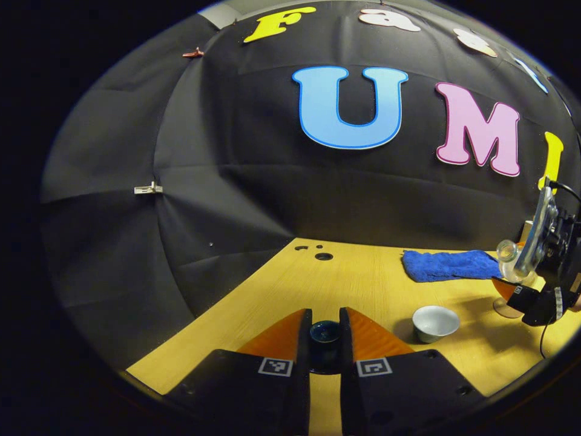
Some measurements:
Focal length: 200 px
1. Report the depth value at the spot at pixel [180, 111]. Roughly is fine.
52 cm
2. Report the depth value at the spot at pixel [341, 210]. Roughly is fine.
60 cm
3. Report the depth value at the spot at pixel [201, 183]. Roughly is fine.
63 cm
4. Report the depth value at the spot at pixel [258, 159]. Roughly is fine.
61 cm
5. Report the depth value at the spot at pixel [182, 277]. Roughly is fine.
60 cm
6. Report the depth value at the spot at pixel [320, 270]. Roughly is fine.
50 cm
